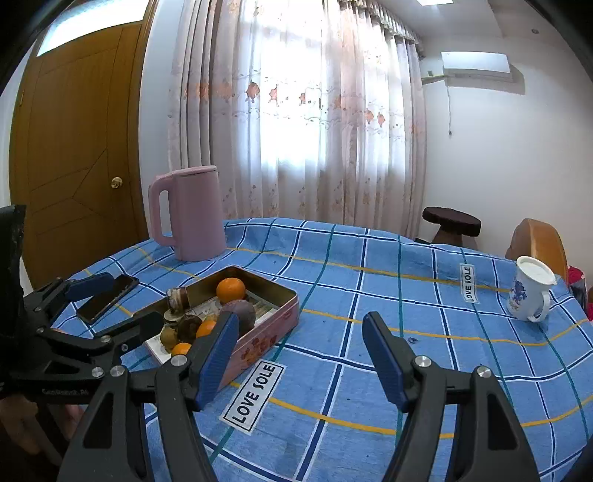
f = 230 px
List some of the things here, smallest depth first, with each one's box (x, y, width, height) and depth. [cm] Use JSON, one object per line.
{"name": "orange fruit", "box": [171, 343, 20, 13], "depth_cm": 21.8}
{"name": "orange fruit", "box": [196, 319, 20, 19], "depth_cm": 25.2}
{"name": "purple round fruit", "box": [221, 300, 35, 37], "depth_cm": 27.6}
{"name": "orange fruit", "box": [216, 278, 30, 26], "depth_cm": 33.8}
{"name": "pink rectangular tin box", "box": [138, 266, 161, 123], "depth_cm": 35.0}
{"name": "pink plastic pitcher", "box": [149, 166, 77, 96], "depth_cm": 45.7}
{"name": "white floral curtain", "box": [169, 0, 256, 237], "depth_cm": 121.8}
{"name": "brown cushioned stool", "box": [423, 207, 58, 40], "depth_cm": 164.4}

